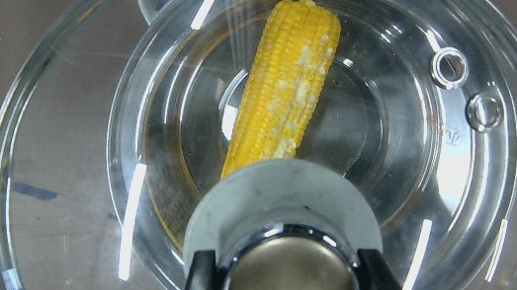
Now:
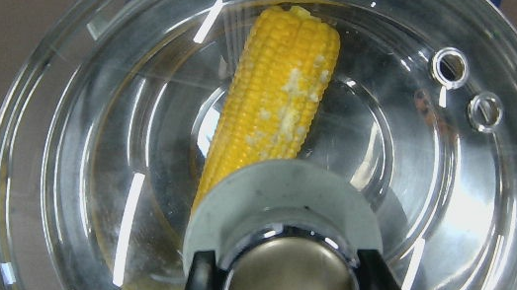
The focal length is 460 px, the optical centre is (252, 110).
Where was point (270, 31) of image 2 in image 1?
[284, 17]
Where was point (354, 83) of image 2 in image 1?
[353, 63]
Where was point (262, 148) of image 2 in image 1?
[281, 113]
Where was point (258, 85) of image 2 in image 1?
[276, 61]
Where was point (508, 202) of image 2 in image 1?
[481, 141]
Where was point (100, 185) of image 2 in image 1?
[152, 143]
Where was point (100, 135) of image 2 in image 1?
[152, 100]
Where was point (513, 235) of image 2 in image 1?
[487, 166]
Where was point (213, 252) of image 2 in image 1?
moved
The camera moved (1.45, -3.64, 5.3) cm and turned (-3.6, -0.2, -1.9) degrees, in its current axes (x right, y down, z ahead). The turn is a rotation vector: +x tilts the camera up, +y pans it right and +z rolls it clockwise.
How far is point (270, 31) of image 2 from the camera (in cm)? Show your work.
In image 1: (284, 17)
Lens distortion: small
With the camera's turn undone = (284, 17) rotated by (3.6, 0.2, 1.9) degrees = (290, -12)
Parallax in y = -12 - 31 = -43 px
Pixels from centre = -12 - 110 = -122 px
Depth = (focal length * move down - pixels from centre * move ahead) / parallax = (460 * (-3.64) - (-122) * 5.3) / (-43) = (-1674.4 - (-646.6)) / (-43) = -1027.8 / (-43) = 23.9 cm
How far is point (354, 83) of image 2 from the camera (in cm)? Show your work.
In image 1: (353, 63)
Lens distortion: small
With the camera's turn undone = (353, 63) rotated by (3.6, 0.2, 1.9) degrees = (358, 37)
Parallax in y = 37 - 83 = -46 px
Pixels from centre = 37 - 110 = -73 px
Depth = (focal length * move down - pixels from centre * move ahead) / parallax = (460 * (-3.64) - (-73) * 5.3) / (-46) = (-1674.4 - (-386.9)) / (-46) = -1287.5 / (-46) = 28.0 cm
